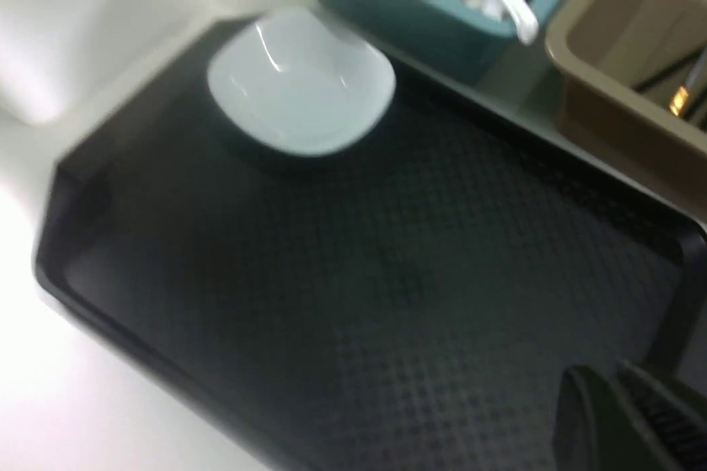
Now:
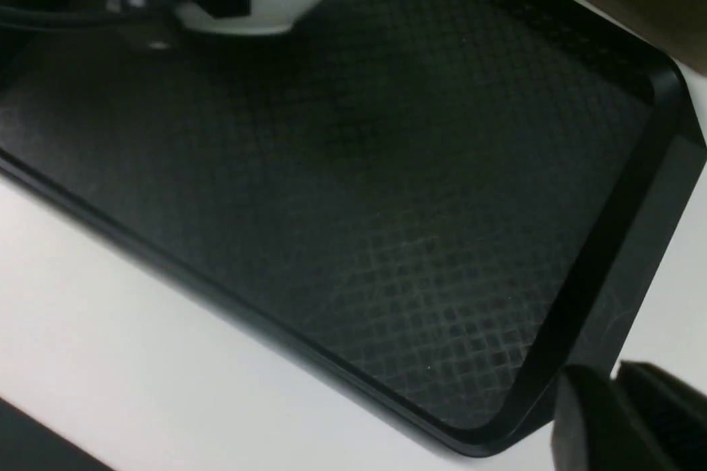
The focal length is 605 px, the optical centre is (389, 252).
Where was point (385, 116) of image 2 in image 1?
[429, 271]
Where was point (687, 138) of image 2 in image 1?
out of view
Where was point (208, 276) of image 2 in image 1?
[260, 423]
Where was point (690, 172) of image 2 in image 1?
out of view
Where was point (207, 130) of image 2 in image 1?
[268, 283]
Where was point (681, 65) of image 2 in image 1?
[706, 228]
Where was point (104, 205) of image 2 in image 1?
[171, 352]
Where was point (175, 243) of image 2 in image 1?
[232, 390]
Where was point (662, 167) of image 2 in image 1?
[695, 327]
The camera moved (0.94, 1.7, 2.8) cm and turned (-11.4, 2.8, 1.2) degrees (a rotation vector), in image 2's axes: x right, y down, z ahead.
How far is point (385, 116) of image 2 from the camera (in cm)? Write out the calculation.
In image 1: (429, 271)
Lens distortion: small
Corrected for the turn = (429, 271) rotated by (11.4, -2.8, -1.2) degrees = (399, 149)
Disparity in y = 149 - 116 = 33 px
Pixels from centre = 149 - 252 = -103 px
Depth = (focal length · move down - pixels from centre · move ahead) / disparity = (605 · 1.7 - (-103) · 2.8) / 33 = (1028.5 - (-288.4)) / 33 = 1316.9 / 33 = 39.9 cm
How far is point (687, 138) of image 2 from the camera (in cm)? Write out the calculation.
In image 1: out of view, so can't triangulate
Depth ≈ 38.4 cm
